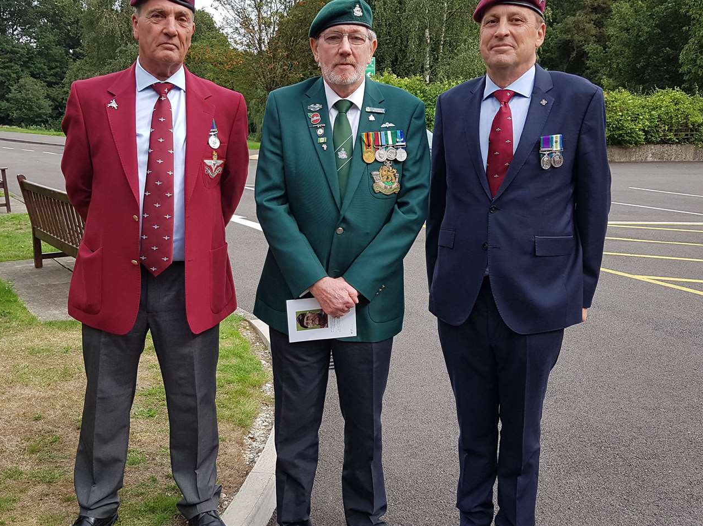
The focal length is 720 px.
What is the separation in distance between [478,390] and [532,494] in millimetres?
481

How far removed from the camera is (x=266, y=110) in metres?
2.99

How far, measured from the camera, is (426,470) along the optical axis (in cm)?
383

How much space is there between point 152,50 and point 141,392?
2.50 metres

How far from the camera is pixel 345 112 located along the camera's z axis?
2.87 meters

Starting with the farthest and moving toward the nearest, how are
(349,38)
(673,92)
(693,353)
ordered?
(673,92) → (693,353) → (349,38)

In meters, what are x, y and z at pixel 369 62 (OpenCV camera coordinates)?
(0.07, -0.81, 2.90)

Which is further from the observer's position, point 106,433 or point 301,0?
point 301,0

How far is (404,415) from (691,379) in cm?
216

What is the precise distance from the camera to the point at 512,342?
9.38 ft

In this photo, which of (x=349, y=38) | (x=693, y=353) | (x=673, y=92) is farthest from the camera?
(x=673, y=92)

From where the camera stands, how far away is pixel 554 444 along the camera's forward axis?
4130 millimetres

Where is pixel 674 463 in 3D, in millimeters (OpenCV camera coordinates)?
(1761, 1090, 3893)

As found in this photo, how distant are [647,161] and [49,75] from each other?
6085 cm

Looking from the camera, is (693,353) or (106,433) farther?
(693,353)

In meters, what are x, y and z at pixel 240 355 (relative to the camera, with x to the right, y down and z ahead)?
(-0.83, 0.69, 5.38)

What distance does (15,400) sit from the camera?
14.4ft

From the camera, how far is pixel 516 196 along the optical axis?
9.15ft

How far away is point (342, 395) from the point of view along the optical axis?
296 cm

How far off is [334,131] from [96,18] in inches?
1691

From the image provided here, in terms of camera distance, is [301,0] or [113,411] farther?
[301,0]

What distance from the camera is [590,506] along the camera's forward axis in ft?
11.3

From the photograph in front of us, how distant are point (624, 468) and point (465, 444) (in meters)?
1.28
